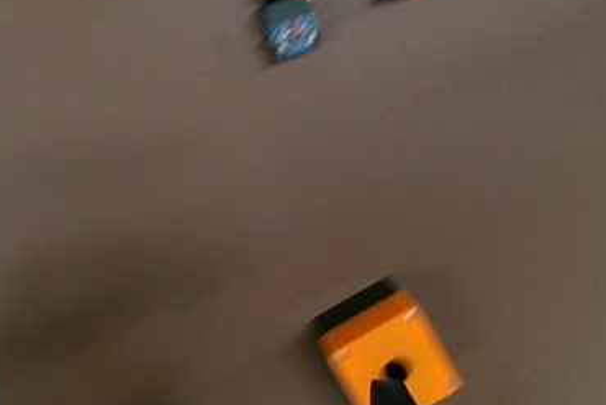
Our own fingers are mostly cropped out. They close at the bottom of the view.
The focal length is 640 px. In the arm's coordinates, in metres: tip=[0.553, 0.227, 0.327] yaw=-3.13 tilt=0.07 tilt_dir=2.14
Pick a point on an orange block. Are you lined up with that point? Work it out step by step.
Orange block: at (377, 335)
Where the gripper would land: (193, 164)
Error right in the picture ≈ 0.133 m
Error up in the picture ≈ -0.120 m
Picture right, in the arm's axes = (cos(yaw), sin(yaw)) = (cos(-3.13), sin(-3.13)) = (-1.000, -0.012)
Picture up, in the arm's axes = (-sin(yaw), cos(yaw)) = (0.012, -1.000)
Move = error right · picture right + error up · picture up = 0.133 · (-1.000, -0.012) + (-0.120) · (0.012, -1.000) = (-0.134, 0.118) m
Target = tip + move = (0.553, 0.227) + (-0.134, 0.118) = (0.419, 0.345) m
Distance to move = √((-0.134)² + 0.118²) = 0.179 m
Lined up (within 0.02 m)? 0.179 ≥ 0.02, so no
